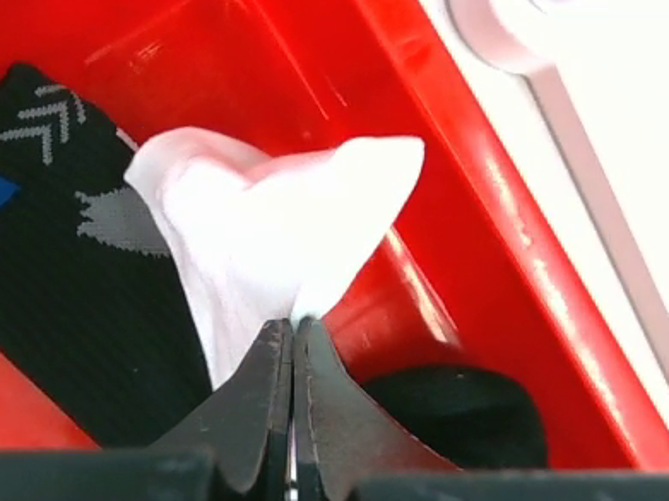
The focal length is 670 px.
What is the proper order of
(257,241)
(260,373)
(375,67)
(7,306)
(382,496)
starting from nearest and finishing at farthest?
1. (382,496)
2. (260,373)
3. (257,241)
4. (375,67)
5. (7,306)

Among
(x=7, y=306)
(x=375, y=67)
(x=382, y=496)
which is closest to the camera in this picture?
(x=382, y=496)

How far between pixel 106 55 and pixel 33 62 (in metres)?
0.031

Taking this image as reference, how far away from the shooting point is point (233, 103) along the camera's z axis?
0.223m

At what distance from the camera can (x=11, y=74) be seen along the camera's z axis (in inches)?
7.05

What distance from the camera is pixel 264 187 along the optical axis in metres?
0.141

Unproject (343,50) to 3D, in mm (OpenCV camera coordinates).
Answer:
(2, -55, 185)

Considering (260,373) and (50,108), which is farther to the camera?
(50,108)

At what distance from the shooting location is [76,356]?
207mm

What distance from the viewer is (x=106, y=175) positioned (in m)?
0.200

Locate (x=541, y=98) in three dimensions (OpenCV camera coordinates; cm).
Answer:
(7.0, -5.2, 23.3)

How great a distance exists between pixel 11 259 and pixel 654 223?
217 mm

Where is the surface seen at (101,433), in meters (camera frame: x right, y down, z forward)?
(-0.075, 0.059, 0.209)

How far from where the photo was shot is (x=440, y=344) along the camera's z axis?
243 mm

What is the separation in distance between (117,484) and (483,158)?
0.142m

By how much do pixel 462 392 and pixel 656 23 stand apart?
0.148 metres

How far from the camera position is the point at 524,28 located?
0.211 m

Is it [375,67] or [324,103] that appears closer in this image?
[375,67]

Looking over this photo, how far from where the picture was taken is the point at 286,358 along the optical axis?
117 mm

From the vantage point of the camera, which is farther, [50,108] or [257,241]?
[50,108]

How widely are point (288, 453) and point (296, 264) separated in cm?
5.9

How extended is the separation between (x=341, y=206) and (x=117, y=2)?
0.099 m

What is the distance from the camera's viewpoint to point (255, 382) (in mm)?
104
